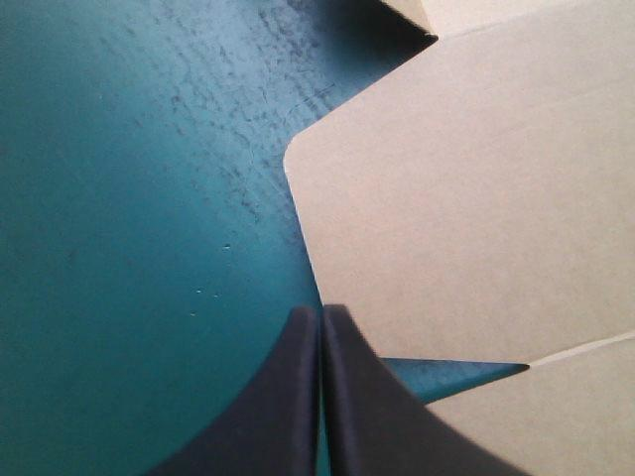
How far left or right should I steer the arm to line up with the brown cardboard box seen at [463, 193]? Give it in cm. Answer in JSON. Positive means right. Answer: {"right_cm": 8.4}
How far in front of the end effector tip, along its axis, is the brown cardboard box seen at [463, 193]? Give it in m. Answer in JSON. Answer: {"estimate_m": 0.161}
